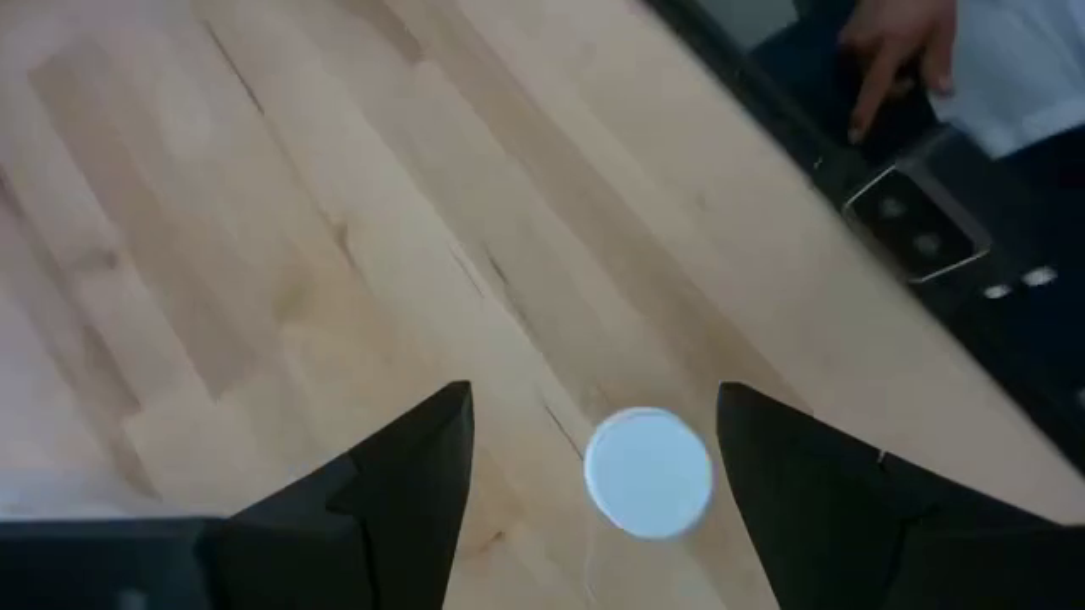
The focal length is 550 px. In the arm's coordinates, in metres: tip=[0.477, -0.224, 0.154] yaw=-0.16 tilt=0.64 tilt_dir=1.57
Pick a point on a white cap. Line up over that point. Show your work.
White cap: at (646, 460)
Spot straight below the gripper: (604, 429)
Error right in the picture: about 0.013 m
Error up in the picture: about -0.009 m
Picture right, in the arm's axes = (cos(yaw), sin(yaw)) = (cos(-0.16), sin(-0.16)) = (0.987, -0.159)
Picture up, in the arm's axes = (-sin(yaw), cos(yaw)) = (0.159, 0.987)
Move = error right * picture right + error up * picture up = 0.013 * (0.987, -0.159) + (-0.009) * (0.159, 0.987) = (0.011, -0.011) m
Target = tip + move = (0.477, -0.224) + (0.011, -0.011) = (0.488, -0.235) m
Distance to move = sqrt(0.011^2 + (-0.011)^2) = 0.016 m
Already lined up (within 0.02 m)? 0.016 < 0.02, so yes
